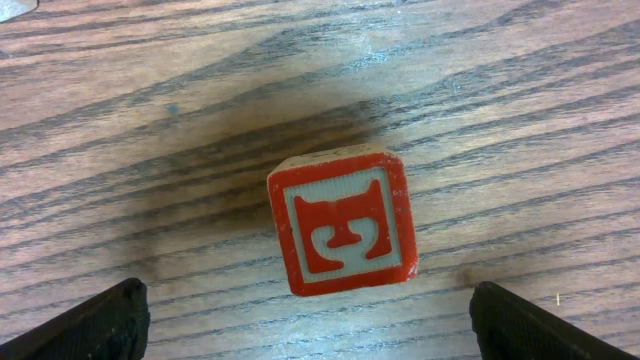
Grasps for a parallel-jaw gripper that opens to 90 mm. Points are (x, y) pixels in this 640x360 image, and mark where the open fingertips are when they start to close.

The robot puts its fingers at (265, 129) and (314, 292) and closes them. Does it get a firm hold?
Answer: Yes

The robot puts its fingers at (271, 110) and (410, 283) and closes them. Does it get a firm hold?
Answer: Yes

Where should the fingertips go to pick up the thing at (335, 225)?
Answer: [[251, 219], [431, 185]]

